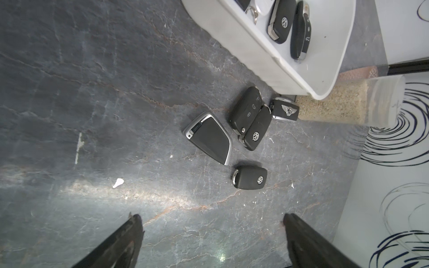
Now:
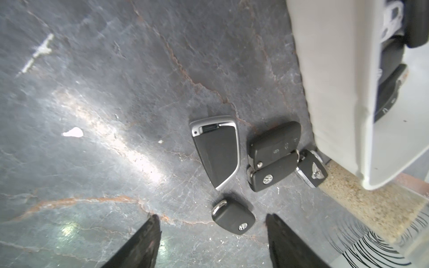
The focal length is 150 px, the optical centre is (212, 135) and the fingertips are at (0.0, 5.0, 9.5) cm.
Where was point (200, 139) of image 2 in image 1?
[195, 138]
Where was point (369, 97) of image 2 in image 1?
[269, 50]
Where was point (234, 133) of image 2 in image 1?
[213, 121]
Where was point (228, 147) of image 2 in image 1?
[216, 132]
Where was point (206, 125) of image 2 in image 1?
[193, 127]
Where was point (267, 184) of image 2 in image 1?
[257, 139]
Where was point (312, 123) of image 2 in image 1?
[263, 80]
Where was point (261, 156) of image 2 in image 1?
[241, 123]
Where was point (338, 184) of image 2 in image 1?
[309, 108]
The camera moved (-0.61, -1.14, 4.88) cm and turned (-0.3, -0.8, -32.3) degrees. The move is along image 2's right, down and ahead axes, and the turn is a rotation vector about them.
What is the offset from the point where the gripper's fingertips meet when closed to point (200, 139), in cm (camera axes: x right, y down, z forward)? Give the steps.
Match in image 1: (195, 138)
Lens distortion: small
Corrected for the turn = (195, 138) rotated by (0.3, 0.8, 32.3) degrees = (198, 128)
Shift in y = 128 - 139 = -11 px
Pixels from centre = 128 - 135 = -7 px
Depth = (focal length × move down - pixels from centre × move ahead) / shift = (150 × (-1.14) - (-7) × 4.88) / (-11) = (-171 - (-34.16)) / (-11) = -136.84 / (-11) = 12.4 cm
Right of the camera = (x - centre x) × depth / focal length = (200 - 212) × 12.4 / 150 = -1.0 cm
Down from the camera = (y - centre y) × depth / focal length = (139 - 135) × 12.4 / 150 = 0.3 cm
Offset = (right, down, depth) - fingertips = (-1.0, 0.3, 12.4) - (0.0, 5.0, 9.5) = (-1.0, -4.7, 2.9) cm
Would the fingertips close on that exact spot? no
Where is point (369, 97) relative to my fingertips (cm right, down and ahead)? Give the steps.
Match in image 1: (269, 50)
Lens distortion: small
Corrected for the turn = (269, 50) rotated by (0.3, 0.8, 32.3) degrees = (309, 93)
Shift in x = 309 - 369 = -60 px
Pixels from centre = 309 - 212 = 97 px
Depth = (focal length × move right - pixels from centre × move ahead) / shift = (150 × (-0.61) - 97 × 4.88) / (-60) = (-91.5 - 473.36) / (-60) = -564.86 / (-60) = 9.4 cm
Right of the camera ≈ 9.9 cm
Down from the camera ≈ -2.2 cm
Offset = (right, down, depth) - fingertips = (9.9, -2.2, 9.4) - (0.0, 5.0, 9.5) = (9.9, -7.2, -0.1) cm
Would the fingertips close on that exact spot? no
